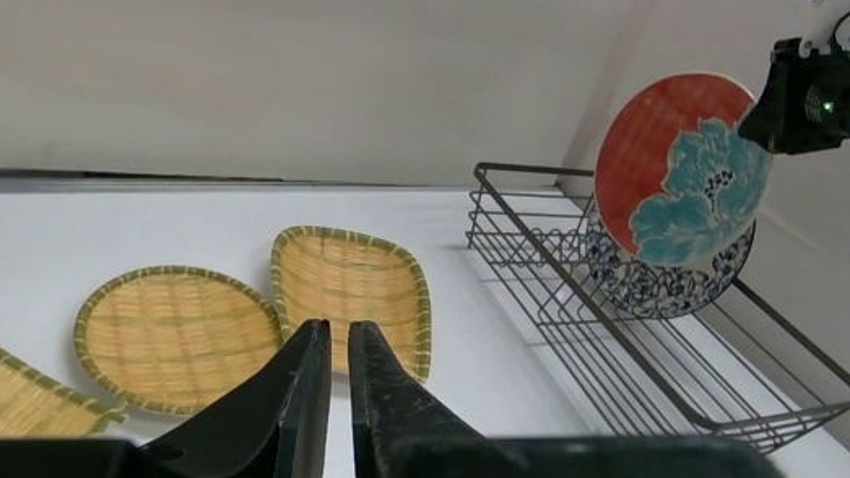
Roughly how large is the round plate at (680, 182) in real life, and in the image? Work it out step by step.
True size ≈ 21.2 cm
Edge pixels: (656, 263), (708, 75)
Apparent size = √((708 - 656)² + (263 - 75)²) = 195 px
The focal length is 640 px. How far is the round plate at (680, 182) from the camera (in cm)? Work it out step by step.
Distance = focal length · true size / apparent size = 640 · 21.2 / 195 = 69.6 cm
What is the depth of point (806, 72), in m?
0.53
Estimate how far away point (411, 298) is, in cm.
66.8
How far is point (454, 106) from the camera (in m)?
0.92
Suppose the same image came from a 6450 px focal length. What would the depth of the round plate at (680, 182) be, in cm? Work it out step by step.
Distance = focal length · true size / apparent size = 6450 · 21.2 / 195 = 701.2 cm
